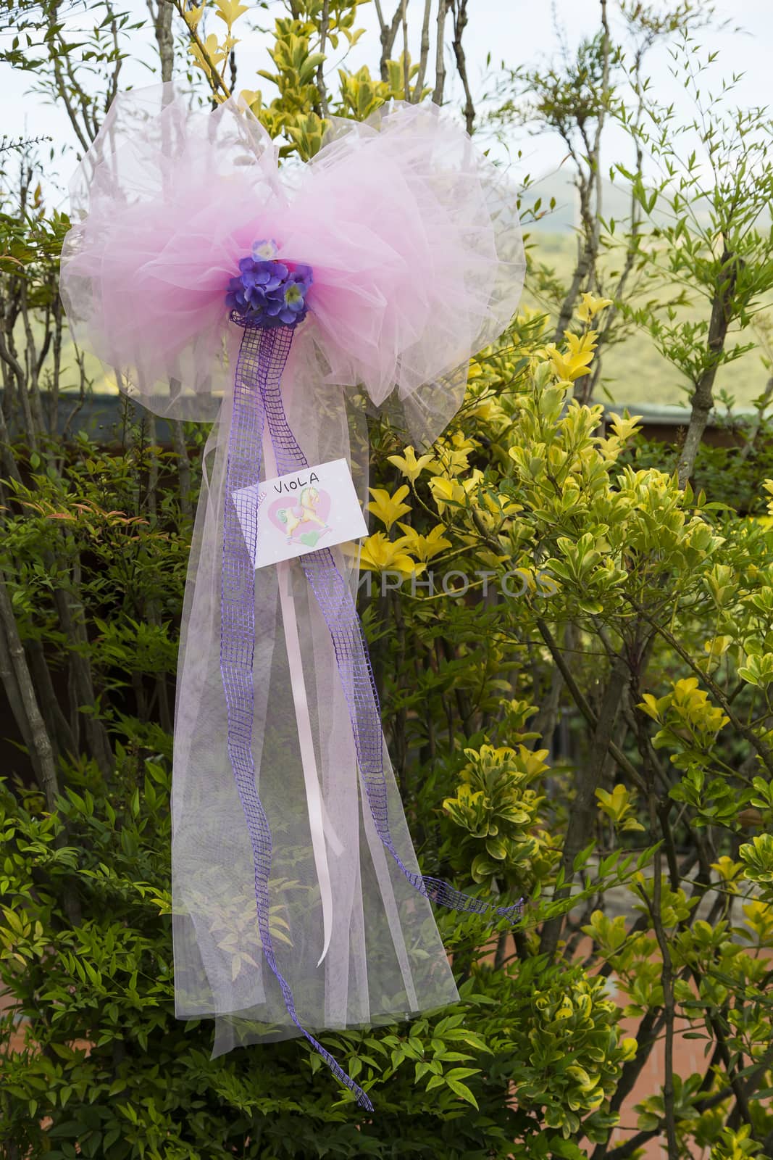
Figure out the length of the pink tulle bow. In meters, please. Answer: ~0.48 meters
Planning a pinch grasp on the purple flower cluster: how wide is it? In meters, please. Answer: ~0.08 meters
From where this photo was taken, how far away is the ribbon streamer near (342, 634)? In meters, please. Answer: ~1.67 meters
